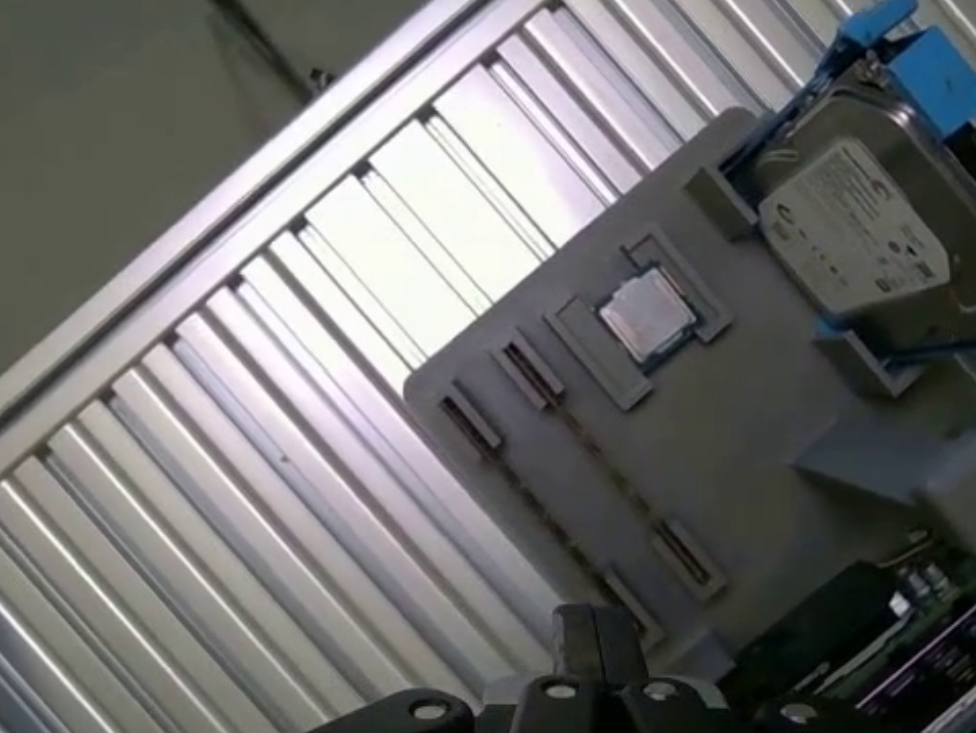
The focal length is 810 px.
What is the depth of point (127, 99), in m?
1.10
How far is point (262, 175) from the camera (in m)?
0.37
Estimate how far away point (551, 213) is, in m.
0.38
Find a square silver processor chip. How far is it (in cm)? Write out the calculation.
Pixel: (649, 316)
Edge pixels: (625, 285), (671, 347)
Span in pixels = sqrt((671 - 625)**2 + (347 - 285)**2) = 77 px
Actual span ~ 3.4 cm
Depth = focal length * actual span / span in pixels = 810 * 3.4 / 77 = 35.8 cm
